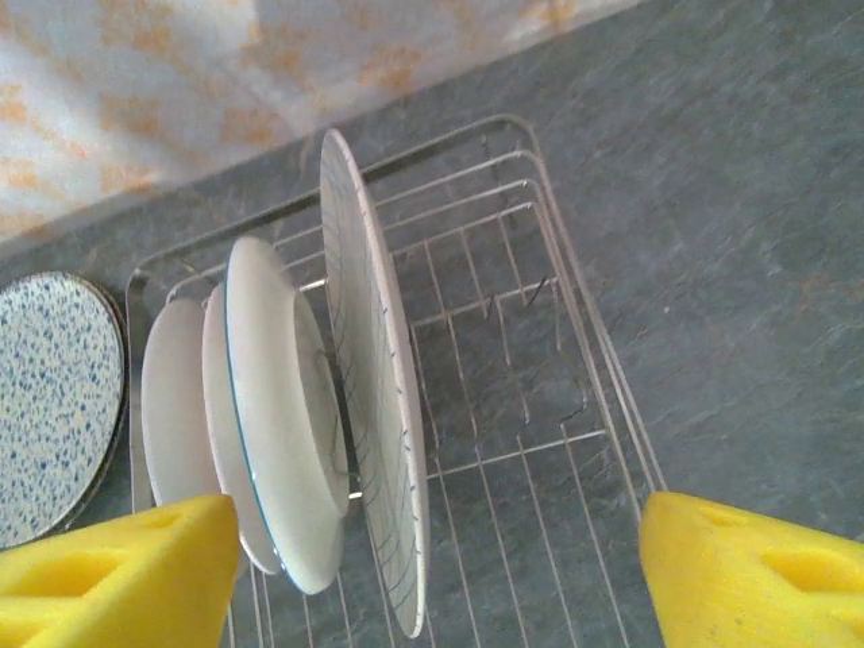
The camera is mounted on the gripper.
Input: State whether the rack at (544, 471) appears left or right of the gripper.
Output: Right
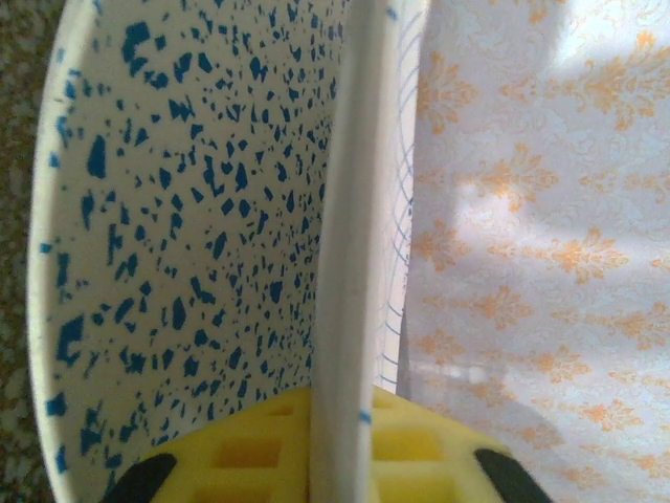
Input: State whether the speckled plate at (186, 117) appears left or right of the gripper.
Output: Left
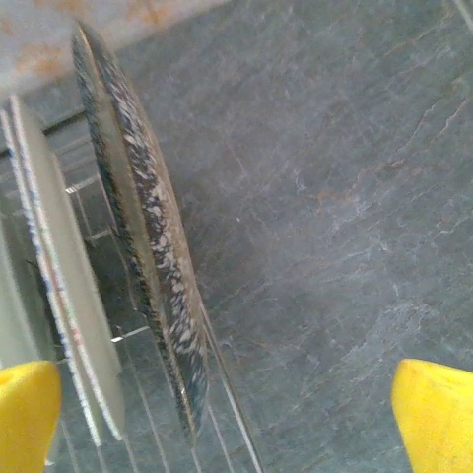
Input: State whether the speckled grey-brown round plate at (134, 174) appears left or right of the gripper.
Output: Left
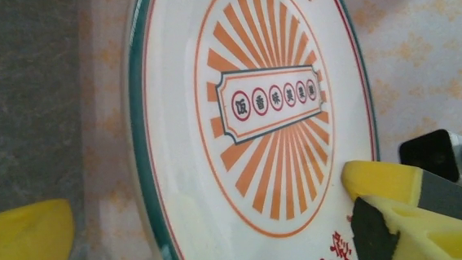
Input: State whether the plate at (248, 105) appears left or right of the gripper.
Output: Right
